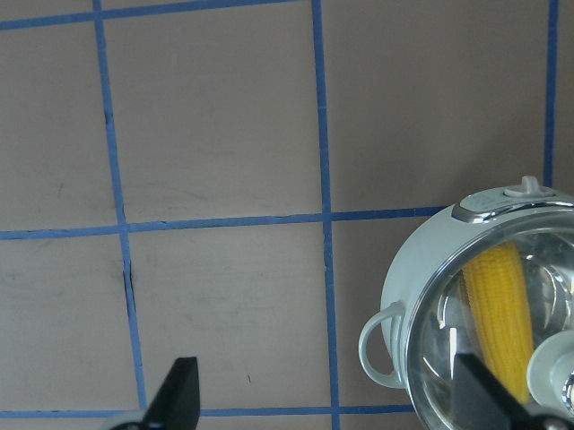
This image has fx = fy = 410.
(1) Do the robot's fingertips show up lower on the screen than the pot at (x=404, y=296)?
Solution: Yes.
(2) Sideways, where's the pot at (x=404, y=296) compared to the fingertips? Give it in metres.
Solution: Roughly 0.09 m to the right.
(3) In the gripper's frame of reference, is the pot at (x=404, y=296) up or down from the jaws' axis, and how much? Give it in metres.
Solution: It's 0.04 m down.
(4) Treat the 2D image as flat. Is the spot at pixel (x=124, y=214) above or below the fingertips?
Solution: In the 2D image, the spot at pixel (x=124, y=214) is above the fingertips.
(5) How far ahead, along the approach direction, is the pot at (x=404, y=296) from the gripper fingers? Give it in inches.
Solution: I'd say 8 in.
